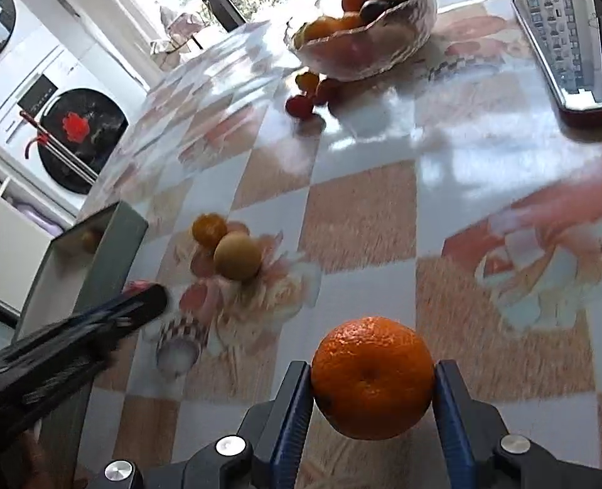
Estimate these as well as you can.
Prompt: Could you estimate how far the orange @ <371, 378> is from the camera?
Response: 3.9 inches

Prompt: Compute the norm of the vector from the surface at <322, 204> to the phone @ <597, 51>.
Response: 7.4 inches

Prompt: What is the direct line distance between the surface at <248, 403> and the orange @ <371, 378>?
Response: 3.5 inches

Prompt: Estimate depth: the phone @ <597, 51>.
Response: 6.0 inches

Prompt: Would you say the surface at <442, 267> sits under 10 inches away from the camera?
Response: yep

